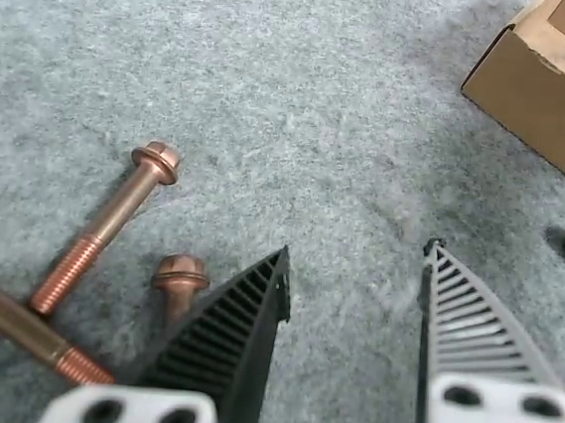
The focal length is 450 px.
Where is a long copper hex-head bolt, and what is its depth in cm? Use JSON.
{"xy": [155, 159], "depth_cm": 17.9}
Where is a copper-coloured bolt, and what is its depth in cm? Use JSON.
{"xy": [180, 275], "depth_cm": 15.8}
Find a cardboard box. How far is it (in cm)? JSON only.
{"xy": [541, 76], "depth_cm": 24.6}
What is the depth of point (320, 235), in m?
0.199
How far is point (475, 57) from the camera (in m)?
0.313
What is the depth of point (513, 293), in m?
0.212
